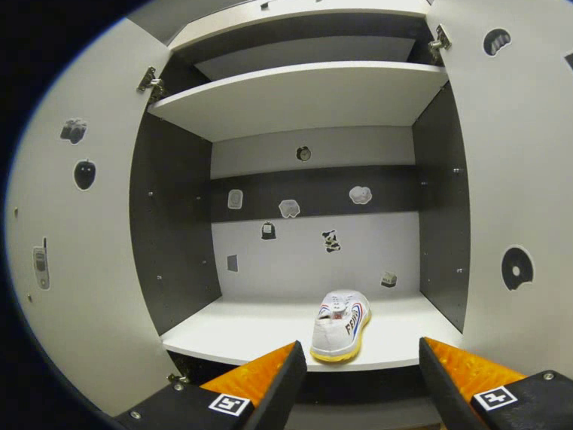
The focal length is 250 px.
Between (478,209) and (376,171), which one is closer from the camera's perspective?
(478,209)

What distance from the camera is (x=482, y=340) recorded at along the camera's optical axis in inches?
6.46

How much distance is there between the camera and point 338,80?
0.313 meters

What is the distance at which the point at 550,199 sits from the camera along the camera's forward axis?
0.089 m

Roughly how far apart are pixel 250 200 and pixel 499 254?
1.664 ft

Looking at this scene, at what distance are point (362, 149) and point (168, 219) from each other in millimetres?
452

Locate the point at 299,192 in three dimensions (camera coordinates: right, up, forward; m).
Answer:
(0.028, 0.058, 0.547)

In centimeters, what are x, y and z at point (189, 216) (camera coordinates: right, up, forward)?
(-22.0, 0.0, 51.0)

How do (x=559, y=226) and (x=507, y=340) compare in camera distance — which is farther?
(x=507, y=340)

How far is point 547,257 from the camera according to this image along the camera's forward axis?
0.091 metres

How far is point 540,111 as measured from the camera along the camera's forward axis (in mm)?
84

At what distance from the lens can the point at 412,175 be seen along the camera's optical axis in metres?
0.490

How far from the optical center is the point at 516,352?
0.101 m

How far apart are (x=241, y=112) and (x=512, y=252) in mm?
489

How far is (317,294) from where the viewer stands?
0.538 m

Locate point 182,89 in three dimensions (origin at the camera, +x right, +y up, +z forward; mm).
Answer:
(-254, 306, 429)

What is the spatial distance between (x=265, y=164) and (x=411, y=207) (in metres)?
0.359

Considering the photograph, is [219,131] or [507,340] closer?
[507,340]

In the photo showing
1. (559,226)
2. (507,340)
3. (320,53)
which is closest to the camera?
(559,226)

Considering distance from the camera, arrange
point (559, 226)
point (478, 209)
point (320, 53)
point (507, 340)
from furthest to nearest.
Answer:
point (320, 53) > point (478, 209) > point (507, 340) > point (559, 226)

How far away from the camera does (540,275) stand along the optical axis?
97mm

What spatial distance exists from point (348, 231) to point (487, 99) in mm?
418

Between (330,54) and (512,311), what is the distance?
61.0 cm
